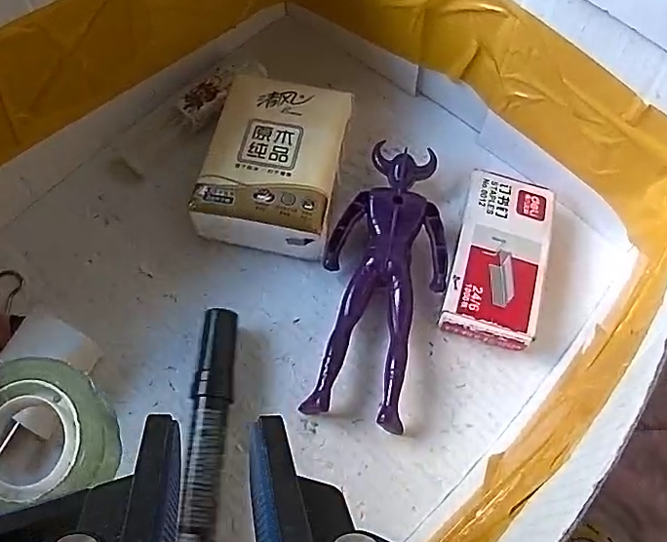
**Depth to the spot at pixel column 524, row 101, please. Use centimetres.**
23 cm

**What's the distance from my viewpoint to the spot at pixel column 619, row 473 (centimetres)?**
21 cm

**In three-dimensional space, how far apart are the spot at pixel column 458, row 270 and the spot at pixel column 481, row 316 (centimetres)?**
2 cm

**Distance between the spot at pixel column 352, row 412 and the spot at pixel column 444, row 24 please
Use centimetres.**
16 cm

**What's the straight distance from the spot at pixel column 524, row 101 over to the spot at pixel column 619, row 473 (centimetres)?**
15 cm

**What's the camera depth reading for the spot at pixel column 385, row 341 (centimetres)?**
23 cm

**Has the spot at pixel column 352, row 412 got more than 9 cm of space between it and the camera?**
yes

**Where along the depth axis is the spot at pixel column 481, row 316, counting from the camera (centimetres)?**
22 cm

